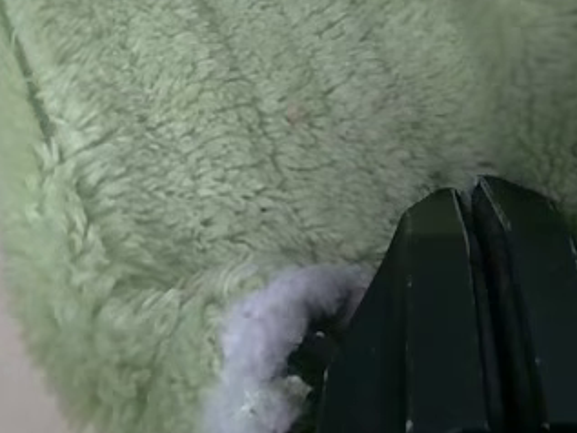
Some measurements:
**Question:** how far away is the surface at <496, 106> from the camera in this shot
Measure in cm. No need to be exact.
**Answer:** 9 cm

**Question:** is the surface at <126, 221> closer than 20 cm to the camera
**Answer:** yep

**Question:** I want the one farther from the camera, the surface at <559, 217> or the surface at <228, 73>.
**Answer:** the surface at <228, 73>

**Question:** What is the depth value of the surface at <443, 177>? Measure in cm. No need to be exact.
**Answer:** 9 cm

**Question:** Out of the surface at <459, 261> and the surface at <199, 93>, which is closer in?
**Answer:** the surface at <459, 261>

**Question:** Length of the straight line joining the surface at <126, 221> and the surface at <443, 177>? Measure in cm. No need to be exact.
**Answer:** 4 cm

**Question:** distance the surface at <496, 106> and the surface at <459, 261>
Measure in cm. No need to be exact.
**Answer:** 3 cm

